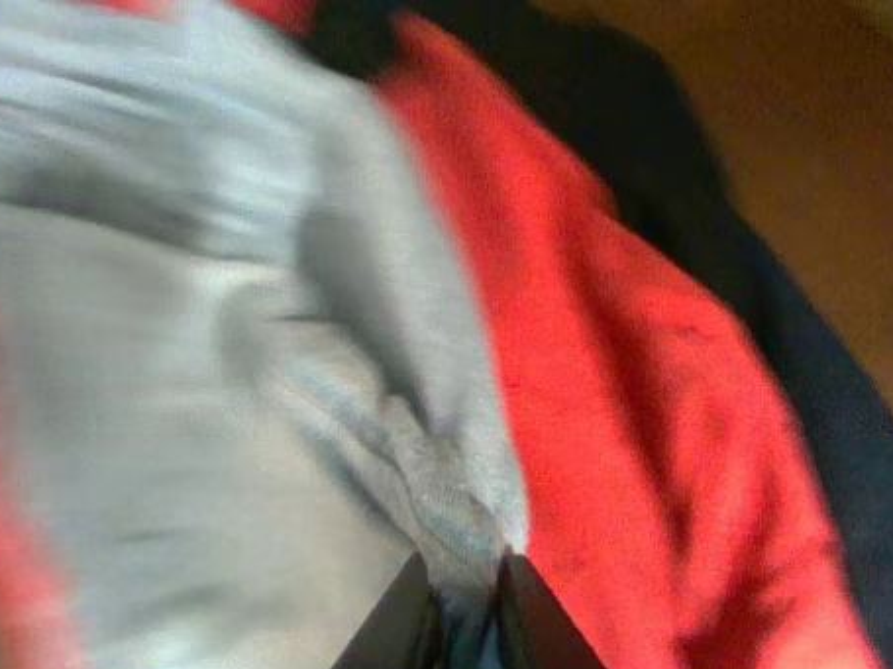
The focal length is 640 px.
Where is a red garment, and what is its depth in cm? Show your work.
Position in the image: (683, 552)
Endpoints: (506, 406), (741, 328)
Size in pixels = sqrt((741 - 506)^2 + (406 - 328)^2) = 248 px
Real size: about 7.3 cm
Distance from the camera = focal length * real size / size in pixels = 640 * 7.3 / 248 = 18.8 cm
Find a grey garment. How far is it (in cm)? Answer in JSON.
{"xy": [148, 175], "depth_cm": 24.7}
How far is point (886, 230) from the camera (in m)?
0.24
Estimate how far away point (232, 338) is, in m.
0.22
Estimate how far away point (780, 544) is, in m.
0.17
